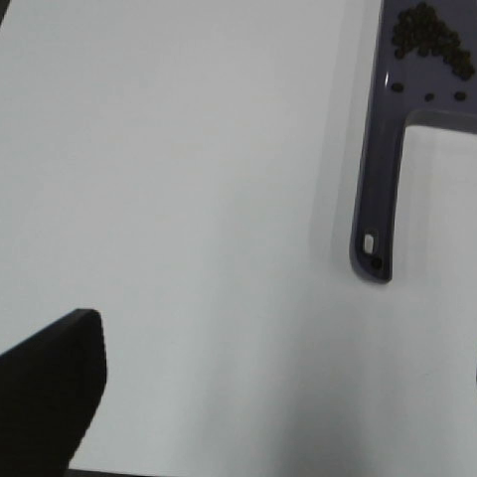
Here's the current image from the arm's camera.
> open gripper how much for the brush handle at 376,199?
around 2.9cm
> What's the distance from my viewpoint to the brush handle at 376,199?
around 36.9cm
